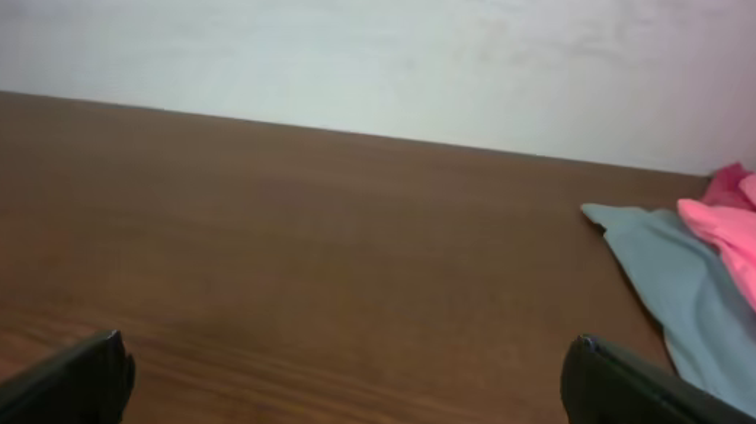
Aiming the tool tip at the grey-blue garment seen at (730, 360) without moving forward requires 25cm to the right and 16cm down.
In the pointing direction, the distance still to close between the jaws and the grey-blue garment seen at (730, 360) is 16cm.
